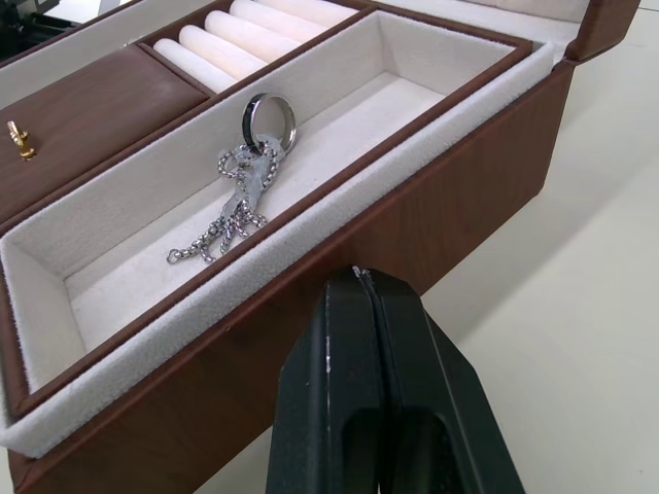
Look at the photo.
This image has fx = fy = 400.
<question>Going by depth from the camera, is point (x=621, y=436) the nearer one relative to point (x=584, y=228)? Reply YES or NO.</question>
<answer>YES.</answer>
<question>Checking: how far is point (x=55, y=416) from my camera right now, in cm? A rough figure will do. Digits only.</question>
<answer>8</answer>
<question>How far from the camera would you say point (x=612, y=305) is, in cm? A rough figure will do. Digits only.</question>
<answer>12</answer>
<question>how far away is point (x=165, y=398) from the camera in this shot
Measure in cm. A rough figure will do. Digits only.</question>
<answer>8</answer>
